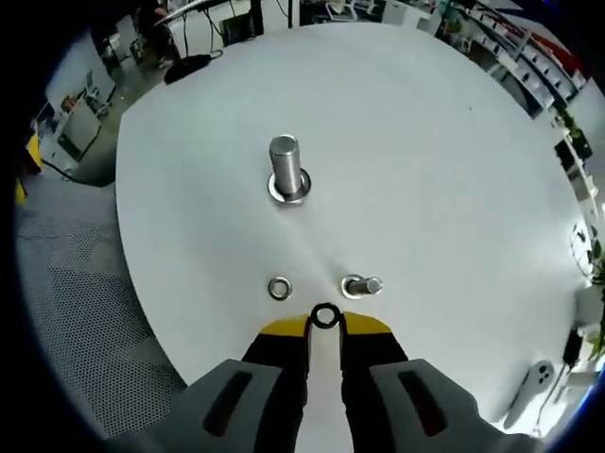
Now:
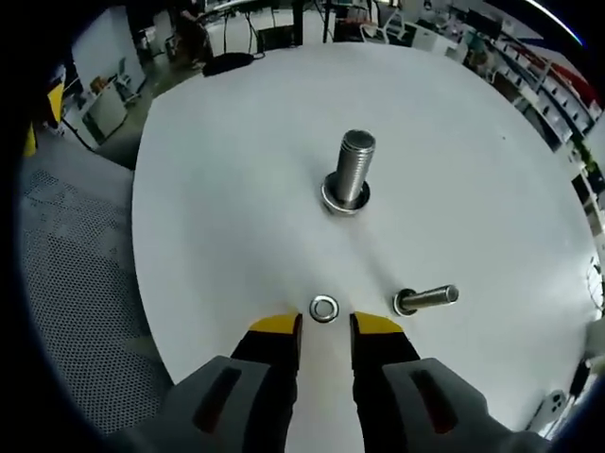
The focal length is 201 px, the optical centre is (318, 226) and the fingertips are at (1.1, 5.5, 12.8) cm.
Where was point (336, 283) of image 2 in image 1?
[290, 266]
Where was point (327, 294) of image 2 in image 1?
[282, 276]
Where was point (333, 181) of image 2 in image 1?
[275, 178]
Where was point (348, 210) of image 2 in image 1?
[292, 201]
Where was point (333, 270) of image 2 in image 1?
[285, 255]
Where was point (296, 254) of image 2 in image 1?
[254, 244]
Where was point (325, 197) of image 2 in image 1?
[271, 192]
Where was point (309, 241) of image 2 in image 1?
[263, 232]
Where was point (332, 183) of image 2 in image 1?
[275, 180]
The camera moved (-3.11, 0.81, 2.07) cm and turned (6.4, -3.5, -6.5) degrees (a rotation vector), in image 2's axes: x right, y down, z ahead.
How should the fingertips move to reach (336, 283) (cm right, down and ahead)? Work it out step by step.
Same point in image 1: (290, 266)
Lens distortion: small
With the camera's turn undone = (290, 266) rotated by (-6.4, 3.5, 6.5) degrees = (296, 287)
Shift in x = 296 - 336 = -40 px
Pixels from centre = 296 - 318 = -22 px
Depth = (focal length * move right - pixels from centre * move ahead) / shift = (201 * (-3.11) - (-22) * 2.07) / (-40) = (-625.11 - (-45.54)) / (-40) = -579.57 / (-40) = 14.5 cm
Right of the camera ≈ 1.3 cm
Down from the camera ≈ 4.3 cm
From the fingertips = (right, down, depth) - fingertips = (1.3, 4.3, 14.5) - (1.1, 5.5, 12.8) = (0.2, -1.2, 1.7) cm
If I closed now, would that point be between the fingertips? no
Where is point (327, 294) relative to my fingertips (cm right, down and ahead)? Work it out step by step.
Same point in image 1: (282, 276)
Lens distortion: small
With the camera's turn undone = (282, 276) rotated by (-6.4, 3.5, 6.5) degrees = (287, 296)
Shift in x = 287 - 327 = -40 px
Pixels from centre = 287 - 318 = -31 px
Depth = (focal length * move right - pixels from centre * move ahead) / shift = (201 * (-3.11) - (-31) * 2.07) / (-40) = (-625.11 - (-64.17)) / (-40) = -560.94 / (-40) = 14.0 cm
Right of the camera ≈ 0.6 cm
Down from the camera ≈ 5.0 cm
From the fingertips = (right, down, depth) - fingertips = (0.6, 5.0, 14.0) - (1.1, 5.5, 12.8) = (-0.5, -0.5, 1.2) cm
If I closed now, would that point be between the fingertips? maybe
